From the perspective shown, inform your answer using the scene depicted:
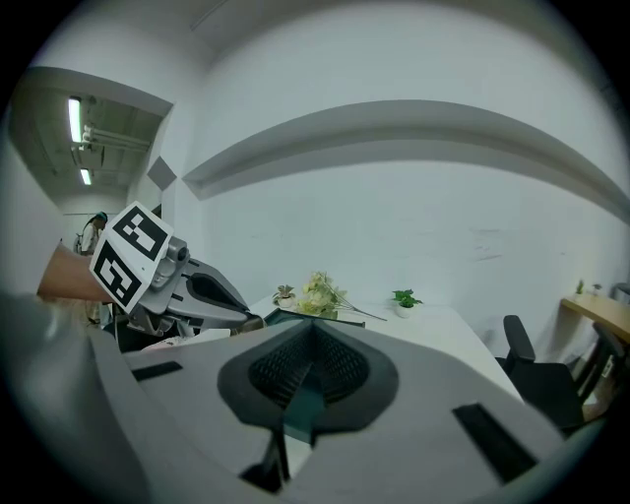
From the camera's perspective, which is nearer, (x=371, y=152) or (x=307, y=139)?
(x=371, y=152)

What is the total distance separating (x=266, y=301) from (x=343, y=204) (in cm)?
51.9

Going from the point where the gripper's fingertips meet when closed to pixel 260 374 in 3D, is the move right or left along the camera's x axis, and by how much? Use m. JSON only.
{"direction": "left", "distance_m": 0.020}

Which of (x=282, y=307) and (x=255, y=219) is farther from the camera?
(x=255, y=219)

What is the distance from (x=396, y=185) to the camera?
0.483 metres

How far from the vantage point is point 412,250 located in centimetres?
48.7

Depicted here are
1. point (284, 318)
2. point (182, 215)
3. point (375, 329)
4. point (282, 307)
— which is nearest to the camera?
point (284, 318)

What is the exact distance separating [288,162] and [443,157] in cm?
64.1

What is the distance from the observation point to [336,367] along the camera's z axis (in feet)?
0.246

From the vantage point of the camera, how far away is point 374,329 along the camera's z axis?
40.2 centimetres

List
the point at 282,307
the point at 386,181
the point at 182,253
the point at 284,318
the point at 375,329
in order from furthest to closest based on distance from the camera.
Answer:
1. the point at 282,307
2. the point at 386,181
3. the point at 375,329
4. the point at 284,318
5. the point at 182,253

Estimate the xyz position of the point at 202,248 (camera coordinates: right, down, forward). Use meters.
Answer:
(-0.836, -0.002, 0.937)

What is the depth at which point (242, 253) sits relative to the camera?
0.778 m

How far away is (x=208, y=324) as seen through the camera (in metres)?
0.139

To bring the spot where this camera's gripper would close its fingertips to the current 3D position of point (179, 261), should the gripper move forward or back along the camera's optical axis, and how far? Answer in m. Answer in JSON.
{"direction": "forward", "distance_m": 0.034}

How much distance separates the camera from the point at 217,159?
2.123 feet

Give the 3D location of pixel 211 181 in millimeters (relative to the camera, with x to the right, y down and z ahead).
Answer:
(-717, -459, 842)

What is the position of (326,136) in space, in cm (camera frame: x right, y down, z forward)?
(4.2, -48.2, 54.9)

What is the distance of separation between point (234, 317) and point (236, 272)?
2.458 ft

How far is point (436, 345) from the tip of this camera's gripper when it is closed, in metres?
0.417

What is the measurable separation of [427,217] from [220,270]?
114.0 cm

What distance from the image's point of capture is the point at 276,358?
2.65 inches

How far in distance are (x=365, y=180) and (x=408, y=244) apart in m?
0.285

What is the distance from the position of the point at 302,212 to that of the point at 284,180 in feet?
0.584

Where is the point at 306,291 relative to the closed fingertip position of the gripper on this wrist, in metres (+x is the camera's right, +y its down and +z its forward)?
(-0.029, 0.108, 0.436)

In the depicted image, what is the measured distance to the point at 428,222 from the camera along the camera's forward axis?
17.97 inches
